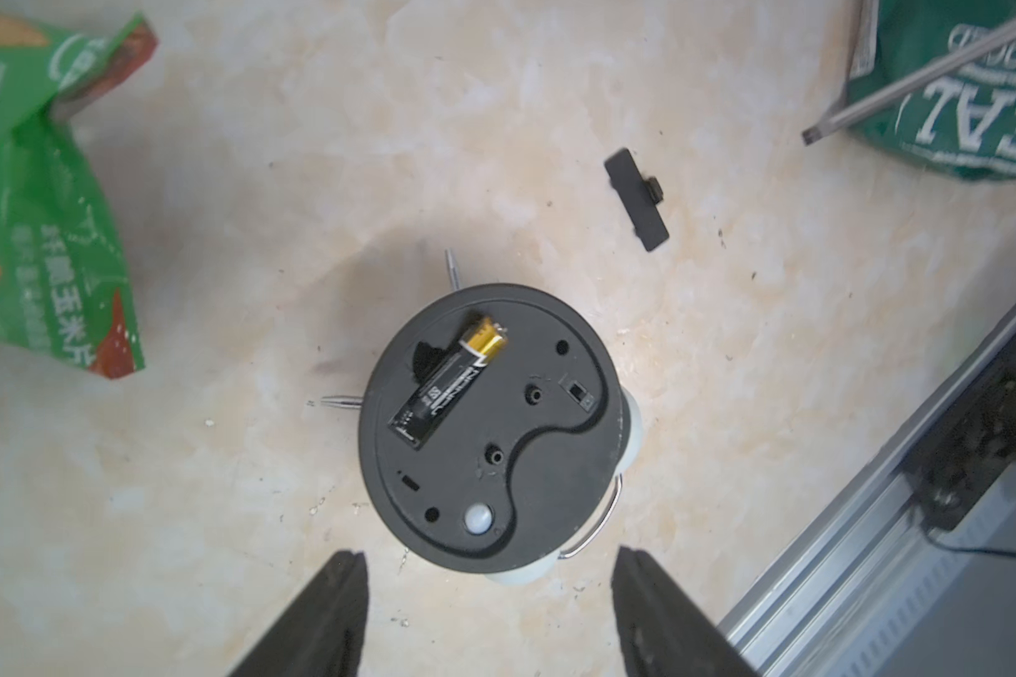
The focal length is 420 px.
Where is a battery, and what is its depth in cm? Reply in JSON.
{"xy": [444, 386], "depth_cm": 16.7}
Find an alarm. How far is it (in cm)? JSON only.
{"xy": [514, 446], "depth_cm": 17.8}
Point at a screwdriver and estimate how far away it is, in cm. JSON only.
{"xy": [929, 72], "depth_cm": 24.8}
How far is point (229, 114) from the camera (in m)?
0.19
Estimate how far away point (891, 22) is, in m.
0.25
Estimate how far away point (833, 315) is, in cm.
28.3
